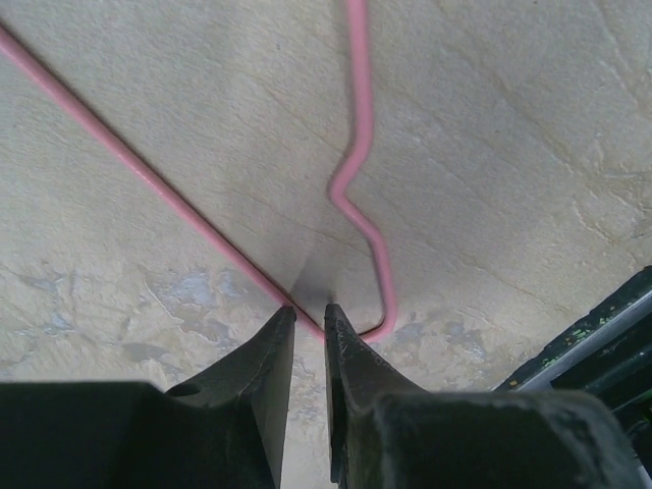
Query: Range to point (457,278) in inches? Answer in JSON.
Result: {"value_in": 5.7}
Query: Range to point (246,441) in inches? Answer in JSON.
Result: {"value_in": 2.4}
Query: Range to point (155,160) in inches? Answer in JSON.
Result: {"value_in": 4.4}
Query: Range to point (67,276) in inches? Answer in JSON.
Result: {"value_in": 5.6}
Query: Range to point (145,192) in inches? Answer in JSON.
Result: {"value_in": 4.6}
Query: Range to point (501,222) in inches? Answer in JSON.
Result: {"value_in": 5.0}
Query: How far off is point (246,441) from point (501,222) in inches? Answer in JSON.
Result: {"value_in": 4.0}
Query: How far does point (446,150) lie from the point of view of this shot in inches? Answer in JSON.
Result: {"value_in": 4.4}
